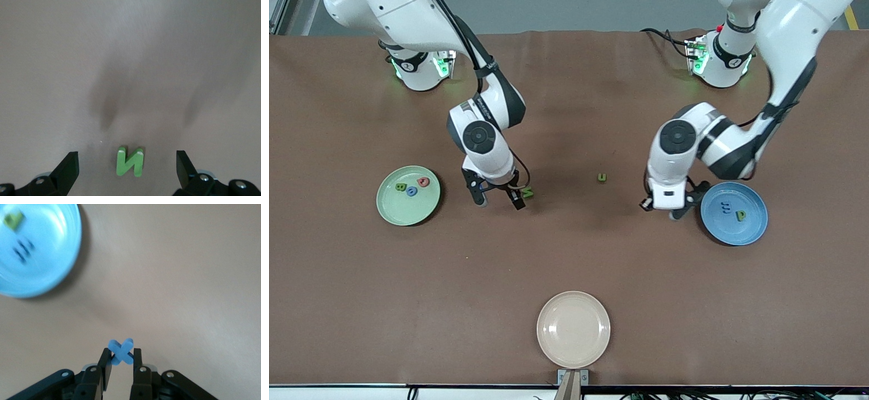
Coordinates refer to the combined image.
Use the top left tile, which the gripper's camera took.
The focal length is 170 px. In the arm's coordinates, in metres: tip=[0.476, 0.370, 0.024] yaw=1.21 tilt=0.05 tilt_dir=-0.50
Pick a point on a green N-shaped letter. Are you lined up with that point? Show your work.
Green N-shaped letter: pixel (129, 161)
Spot straight below the gripper: (129, 140)
Offset right in the picture ≈ 0.000 m
Offset up in the picture ≈ -0.023 m
Picture right, in the arm's axes = (cos(yaw), sin(yaw)) = (cos(1.21), sin(1.21)) = (0.353, 0.936)
Picture up, in the arm's axes = (-sin(yaw), cos(yaw)) = (-0.936, 0.353)
Move = offset right · picture right + offset up · picture up = 0.000 · (0.353, 0.936) + (-0.023) · (-0.936, 0.353) = (0.022, -0.008) m
New position = tip + move = (0.476, 0.370) + (0.022, -0.008) = (0.498, 0.362) m
Length of the move = √(0.022² + (-0.008)²) = 0.023 m
Lined up (within 0.02 m)? 0.023 ≥ 0.02, so no
